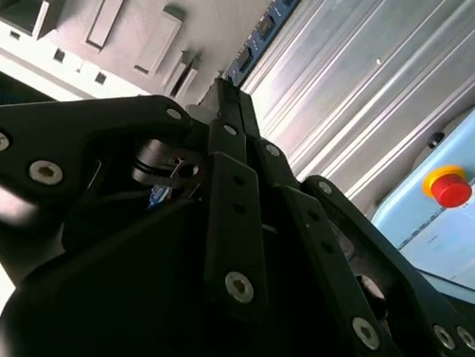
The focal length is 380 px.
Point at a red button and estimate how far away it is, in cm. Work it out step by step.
Pixel: (451, 191)
Edges: (442, 177), (461, 204)
Apparent size = sqrt((461 - 442)^2 + (204 - 177)^2) = 33 px
True size: about 2.8 cm
Depth = focal length * true size / apparent size = 380 * 2.8 / 33 = 32.2 cm
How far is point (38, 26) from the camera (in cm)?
27.0
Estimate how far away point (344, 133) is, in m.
0.359
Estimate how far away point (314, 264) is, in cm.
8.1
